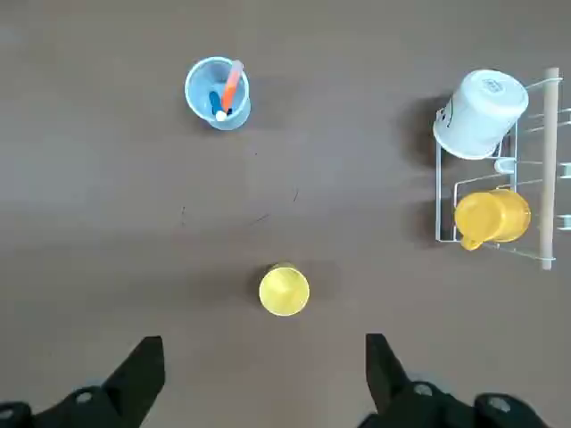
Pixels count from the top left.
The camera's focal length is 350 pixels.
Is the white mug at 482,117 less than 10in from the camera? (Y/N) N.
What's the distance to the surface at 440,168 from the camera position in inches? It's 23.1in away.
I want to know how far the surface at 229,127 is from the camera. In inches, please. The depth is 22.2in.
